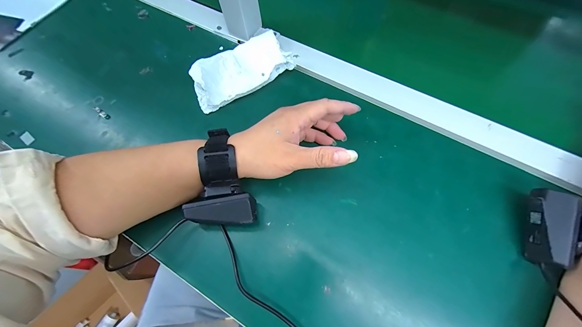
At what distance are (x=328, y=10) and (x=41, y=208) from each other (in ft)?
1.99

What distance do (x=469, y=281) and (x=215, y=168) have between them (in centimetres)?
27.1

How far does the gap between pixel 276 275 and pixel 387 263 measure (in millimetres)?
115

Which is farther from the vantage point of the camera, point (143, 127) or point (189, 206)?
point (143, 127)

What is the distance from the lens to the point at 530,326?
0.741ft

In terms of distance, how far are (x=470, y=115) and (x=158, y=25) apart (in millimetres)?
490

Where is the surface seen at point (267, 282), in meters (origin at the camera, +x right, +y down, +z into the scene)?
(-0.023, 0.121, 0.252)

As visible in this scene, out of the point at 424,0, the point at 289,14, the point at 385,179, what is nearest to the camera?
the point at 385,179

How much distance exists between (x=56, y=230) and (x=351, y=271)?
26.9 cm

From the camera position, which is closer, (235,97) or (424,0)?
(235,97)

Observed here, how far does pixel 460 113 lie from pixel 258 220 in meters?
0.29

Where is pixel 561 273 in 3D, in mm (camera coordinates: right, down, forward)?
(259, 105, 238)

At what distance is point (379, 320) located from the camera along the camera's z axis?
23.6cm

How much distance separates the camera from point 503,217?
26.3cm

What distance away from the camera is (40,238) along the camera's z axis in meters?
0.21

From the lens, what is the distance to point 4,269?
193 mm

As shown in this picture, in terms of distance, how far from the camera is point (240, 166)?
241 millimetres

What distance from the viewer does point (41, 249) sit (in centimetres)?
21.7

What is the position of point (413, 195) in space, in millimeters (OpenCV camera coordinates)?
(140, 36, 284)

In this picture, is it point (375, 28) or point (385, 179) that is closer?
point (385, 179)

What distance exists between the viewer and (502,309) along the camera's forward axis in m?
0.23

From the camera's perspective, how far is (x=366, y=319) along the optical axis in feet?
0.78

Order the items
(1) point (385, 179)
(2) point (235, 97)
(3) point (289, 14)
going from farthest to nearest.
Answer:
(3) point (289, 14)
(2) point (235, 97)
(1) point (385, 179)
